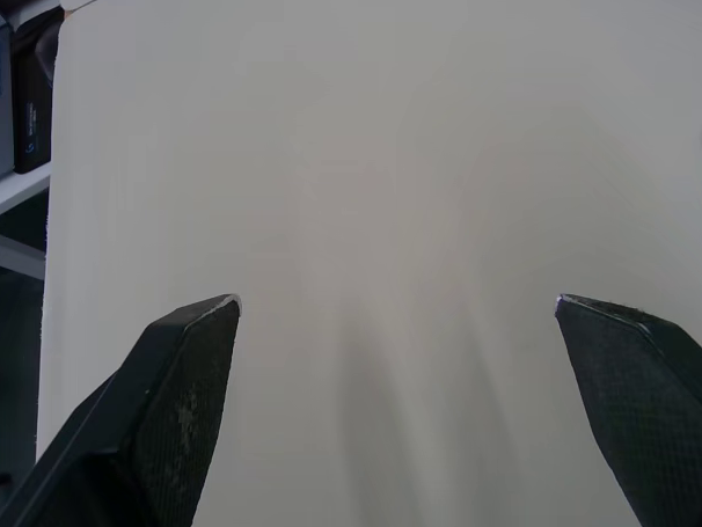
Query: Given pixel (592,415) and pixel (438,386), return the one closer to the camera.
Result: Pixel (592,415)
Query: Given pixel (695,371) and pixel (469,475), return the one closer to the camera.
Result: Pixel (695,371)
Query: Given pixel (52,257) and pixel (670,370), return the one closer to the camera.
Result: Pixel (670,370)
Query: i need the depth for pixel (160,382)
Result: 6.2 centimetres
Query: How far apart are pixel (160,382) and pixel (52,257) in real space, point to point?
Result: 18.5 centimetres
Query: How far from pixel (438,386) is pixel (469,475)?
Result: 2.6 centimetres
